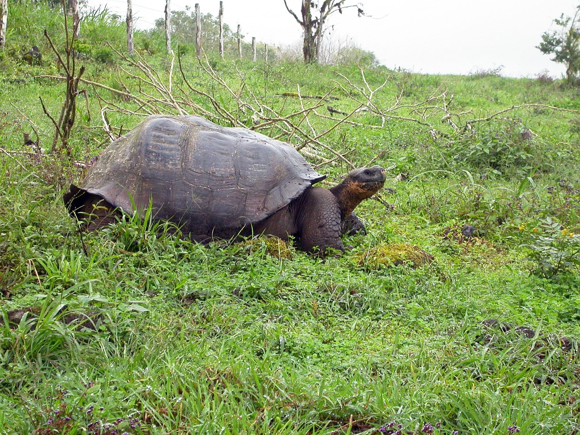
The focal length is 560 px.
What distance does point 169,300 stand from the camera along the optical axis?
3523 mm

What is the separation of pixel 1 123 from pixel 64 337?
4.84 m

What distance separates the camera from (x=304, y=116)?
24.6 feet

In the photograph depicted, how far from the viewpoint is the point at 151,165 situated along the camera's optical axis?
4656mm

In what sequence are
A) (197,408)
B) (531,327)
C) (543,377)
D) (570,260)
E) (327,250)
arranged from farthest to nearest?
(327,250)
(570,260)
(531,327)
(543,377)
(197,408)

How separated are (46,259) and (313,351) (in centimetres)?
189

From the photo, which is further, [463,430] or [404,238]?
[404,238]

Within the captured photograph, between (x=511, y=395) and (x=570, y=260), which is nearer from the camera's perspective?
(x=511, y=395)

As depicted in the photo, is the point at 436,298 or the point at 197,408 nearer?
the point at 197,408

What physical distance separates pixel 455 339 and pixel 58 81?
1073cm

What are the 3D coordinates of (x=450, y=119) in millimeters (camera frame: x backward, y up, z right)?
(-10445, 1829, 2989)

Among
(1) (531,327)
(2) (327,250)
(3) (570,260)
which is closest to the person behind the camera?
(1) (531,327)

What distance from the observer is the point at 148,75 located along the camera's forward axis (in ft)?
25.7

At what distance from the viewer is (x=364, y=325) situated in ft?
11.4

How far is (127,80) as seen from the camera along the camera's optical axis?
39.2 feet

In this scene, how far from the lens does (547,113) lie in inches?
557

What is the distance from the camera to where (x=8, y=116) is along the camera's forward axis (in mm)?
7797

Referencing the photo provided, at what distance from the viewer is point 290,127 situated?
8.16 meters

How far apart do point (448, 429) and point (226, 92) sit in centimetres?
997

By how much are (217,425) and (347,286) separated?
188 cm

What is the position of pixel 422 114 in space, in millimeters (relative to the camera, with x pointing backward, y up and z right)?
(-11930, 2198, 2812)

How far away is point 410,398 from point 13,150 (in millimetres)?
5233

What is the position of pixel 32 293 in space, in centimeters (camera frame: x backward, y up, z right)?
(-327, -44, -150)
